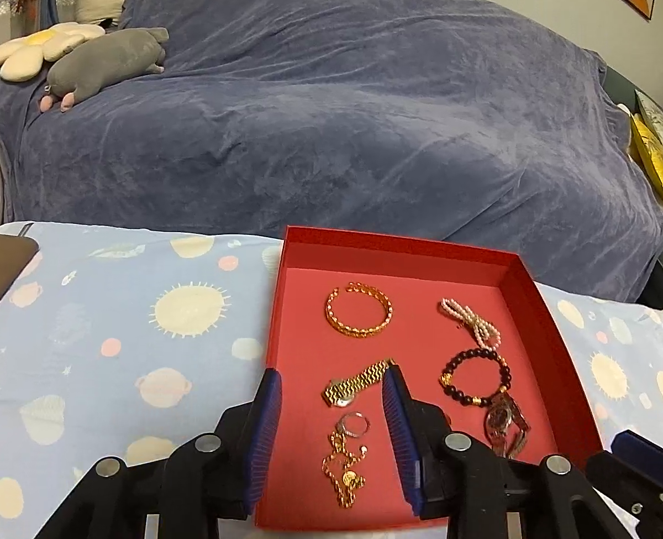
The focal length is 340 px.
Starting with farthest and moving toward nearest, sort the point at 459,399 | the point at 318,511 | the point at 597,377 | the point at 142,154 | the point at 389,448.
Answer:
1. the point at 142,154
2. the point at 597,377
3. the point at 459,399
4. the point at 389,448
5. the point at 318,511

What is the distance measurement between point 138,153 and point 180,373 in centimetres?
67.2

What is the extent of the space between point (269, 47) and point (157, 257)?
36.37 inches

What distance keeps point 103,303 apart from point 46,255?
5.19 inches

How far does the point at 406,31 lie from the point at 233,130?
0.692 metres

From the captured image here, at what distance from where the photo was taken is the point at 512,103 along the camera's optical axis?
0.944 m

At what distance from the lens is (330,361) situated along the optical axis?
25.9 cm

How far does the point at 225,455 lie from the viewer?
0.234 ft

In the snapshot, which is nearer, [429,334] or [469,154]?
[429,334]

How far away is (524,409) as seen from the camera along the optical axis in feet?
0.785

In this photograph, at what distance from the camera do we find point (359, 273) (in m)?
0.334

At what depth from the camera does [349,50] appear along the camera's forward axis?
90.2 centimetres

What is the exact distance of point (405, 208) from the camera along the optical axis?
2.452 feet

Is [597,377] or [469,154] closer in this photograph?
[597,377]

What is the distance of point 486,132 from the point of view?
2.651 feet

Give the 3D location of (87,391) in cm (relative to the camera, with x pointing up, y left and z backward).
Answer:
(-8.9, 18.6, -19.9)

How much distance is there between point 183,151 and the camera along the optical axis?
69.4 cm

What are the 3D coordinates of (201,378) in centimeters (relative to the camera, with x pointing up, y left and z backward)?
(-7.9, 9.6, -23.0)

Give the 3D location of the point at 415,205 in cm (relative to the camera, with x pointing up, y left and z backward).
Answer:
(14.5, -18.6, -74.3)

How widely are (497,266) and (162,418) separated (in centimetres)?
33.7

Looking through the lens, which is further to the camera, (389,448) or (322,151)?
(322,151)

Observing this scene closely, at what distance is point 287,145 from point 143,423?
24.57 inches

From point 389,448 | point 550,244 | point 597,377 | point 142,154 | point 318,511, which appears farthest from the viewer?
point 550,244
